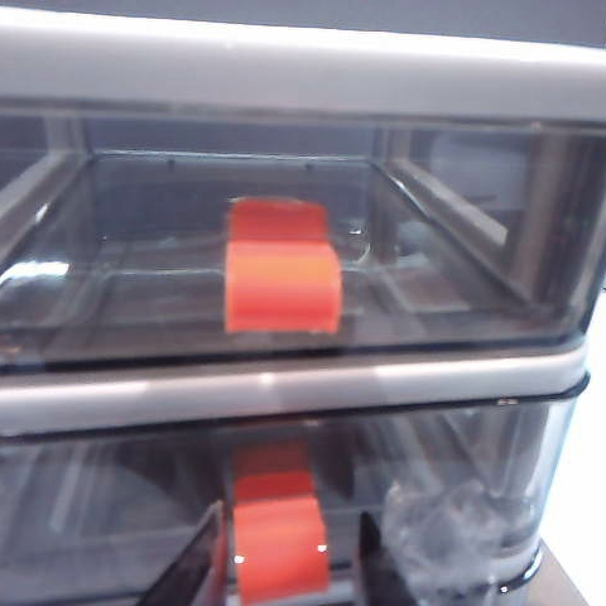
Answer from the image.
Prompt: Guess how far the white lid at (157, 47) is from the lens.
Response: 7.8 centimeters

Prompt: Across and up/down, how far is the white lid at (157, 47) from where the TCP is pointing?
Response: 1.7 centimeters to the left, then 7.2 centimeters up

